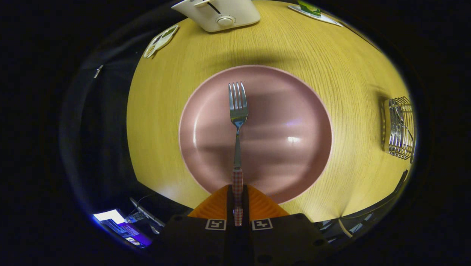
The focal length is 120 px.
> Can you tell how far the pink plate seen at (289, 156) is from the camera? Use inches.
5.9 inches
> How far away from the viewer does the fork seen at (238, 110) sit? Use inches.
6.1 inches
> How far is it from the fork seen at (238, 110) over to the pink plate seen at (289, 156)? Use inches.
3.7 inches
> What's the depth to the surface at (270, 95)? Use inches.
6.0 inches
